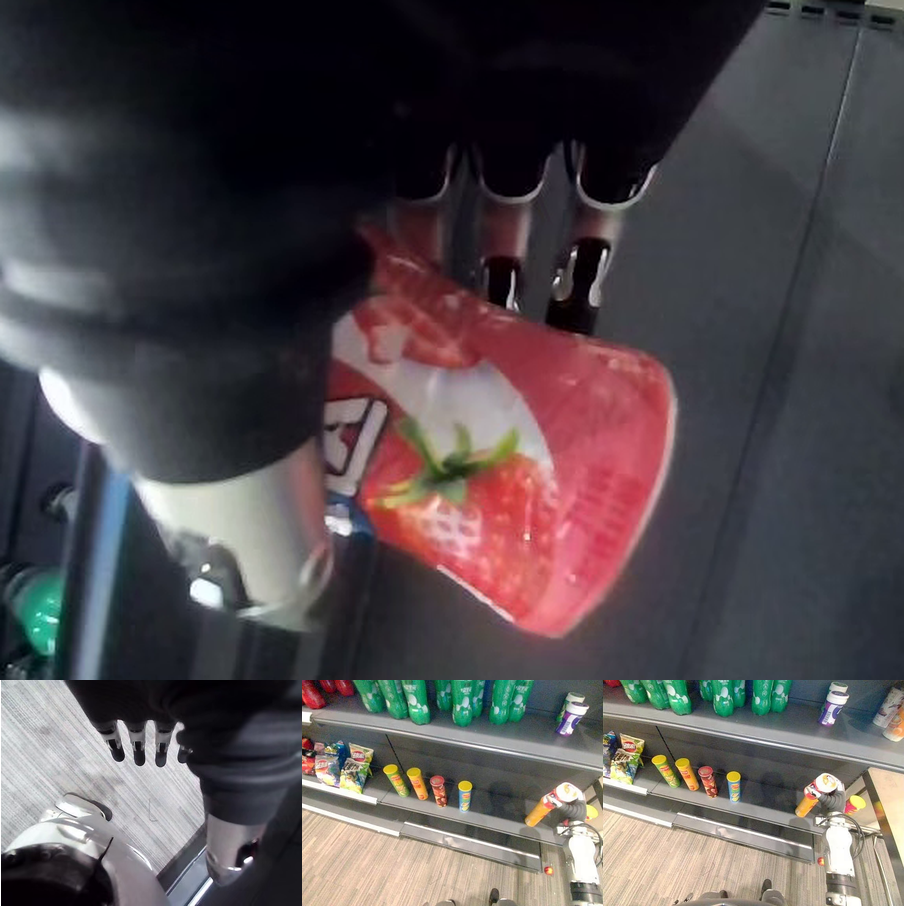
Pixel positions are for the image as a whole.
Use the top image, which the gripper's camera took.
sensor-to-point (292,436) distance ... 67 mm
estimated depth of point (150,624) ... 93 mm
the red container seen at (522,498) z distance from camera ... 91 mm
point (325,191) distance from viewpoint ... 53 mm
